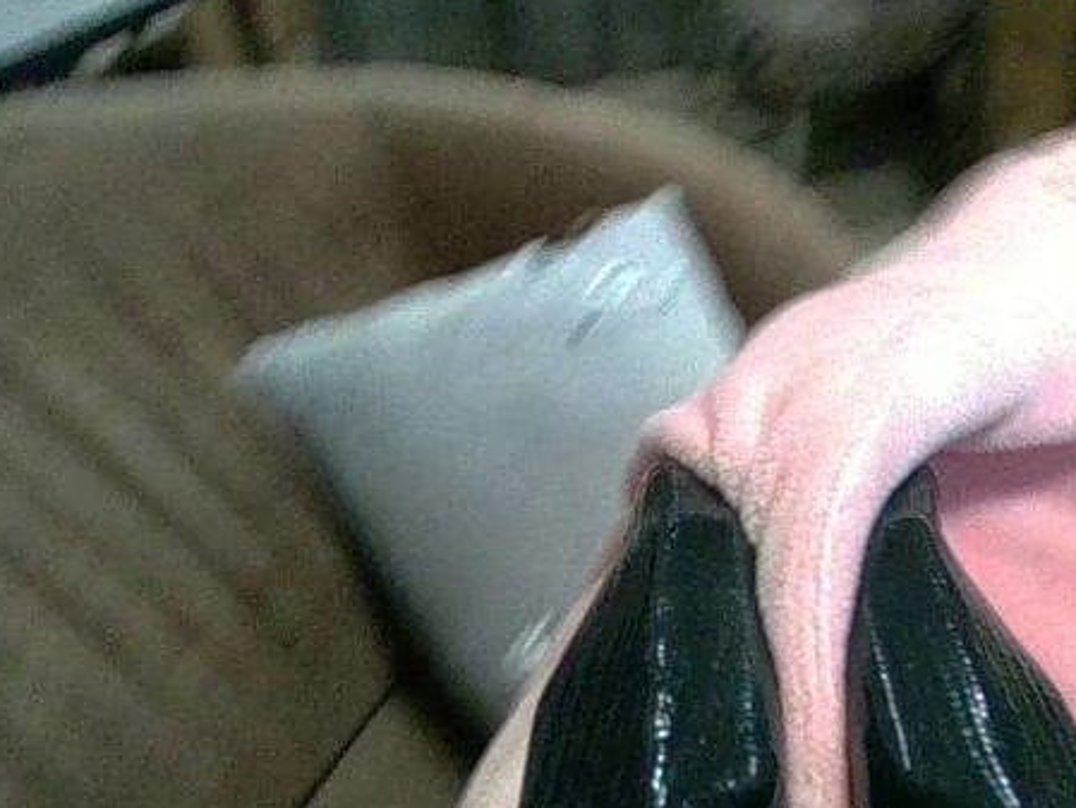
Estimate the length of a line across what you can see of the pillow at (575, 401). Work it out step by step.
Actual span ≈ 25.4 cm
Edges: (362, 542), (726, 302)
Span in the image = √((726 − 362)² + (542 − 302)²) = 436 px
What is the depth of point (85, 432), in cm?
47.5
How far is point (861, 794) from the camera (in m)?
0.07
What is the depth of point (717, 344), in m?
0.57
